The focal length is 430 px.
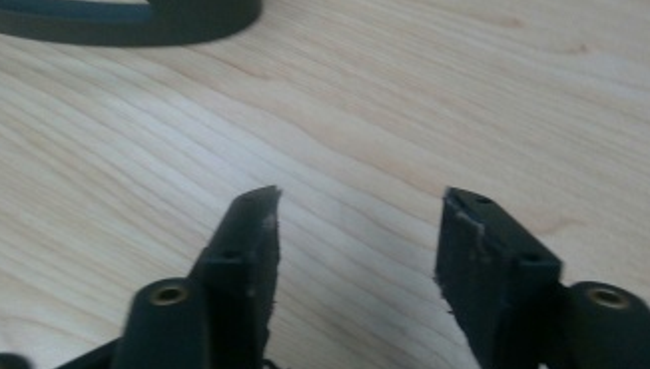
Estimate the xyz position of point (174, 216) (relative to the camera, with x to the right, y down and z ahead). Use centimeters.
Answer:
(-5.4, 1.1, 15.3)

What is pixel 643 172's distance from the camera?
0.178 m

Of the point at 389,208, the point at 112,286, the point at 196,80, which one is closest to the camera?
the point at 112,286

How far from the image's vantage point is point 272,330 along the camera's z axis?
0.136 m

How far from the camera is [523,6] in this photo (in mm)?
225

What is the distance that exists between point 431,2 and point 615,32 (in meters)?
0.092

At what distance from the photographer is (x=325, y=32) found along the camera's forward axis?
0.206 meters

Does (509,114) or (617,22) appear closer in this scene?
(509,114)

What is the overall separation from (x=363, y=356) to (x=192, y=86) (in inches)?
5.01

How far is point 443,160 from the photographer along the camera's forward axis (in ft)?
0.568

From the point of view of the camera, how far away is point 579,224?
0.163 m

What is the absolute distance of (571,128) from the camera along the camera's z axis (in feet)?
0.612

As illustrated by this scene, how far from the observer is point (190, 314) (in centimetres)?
6.5

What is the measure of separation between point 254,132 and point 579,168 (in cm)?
13.1

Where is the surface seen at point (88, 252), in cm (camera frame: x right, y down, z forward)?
(-8.0, 2.3, 14.4)

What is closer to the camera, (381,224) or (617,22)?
(381,224)

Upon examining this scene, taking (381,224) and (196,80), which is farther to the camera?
(196,80)

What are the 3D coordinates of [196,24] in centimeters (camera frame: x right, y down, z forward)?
(-5.6, -6.9, 19.1)

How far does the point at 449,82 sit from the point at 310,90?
6.2 cm

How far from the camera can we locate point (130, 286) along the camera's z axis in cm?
14.0

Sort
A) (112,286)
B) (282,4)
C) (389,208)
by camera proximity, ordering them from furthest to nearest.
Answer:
(282,4) > (389,208) > (112,286)

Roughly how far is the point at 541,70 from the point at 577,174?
0.183 ft

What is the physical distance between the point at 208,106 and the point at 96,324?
0.302 ft
